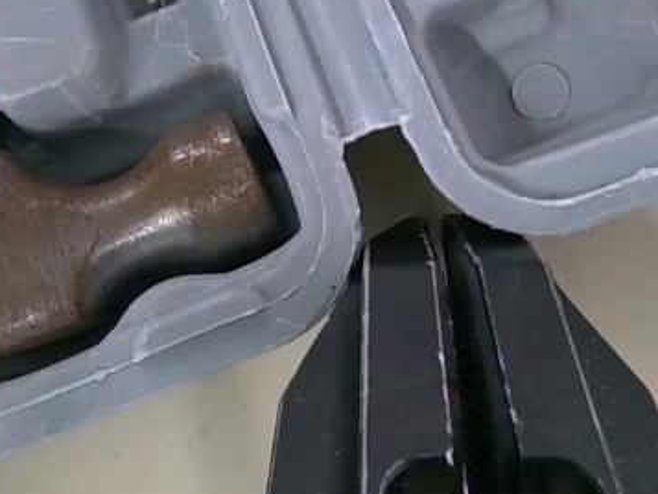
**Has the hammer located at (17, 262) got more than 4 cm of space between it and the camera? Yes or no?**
Yes.

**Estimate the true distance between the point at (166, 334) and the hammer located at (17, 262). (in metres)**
0.021 m.

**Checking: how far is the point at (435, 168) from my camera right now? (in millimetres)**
82 mm.

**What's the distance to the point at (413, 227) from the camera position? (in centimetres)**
9.3 cm.

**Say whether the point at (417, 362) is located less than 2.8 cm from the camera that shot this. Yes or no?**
No.

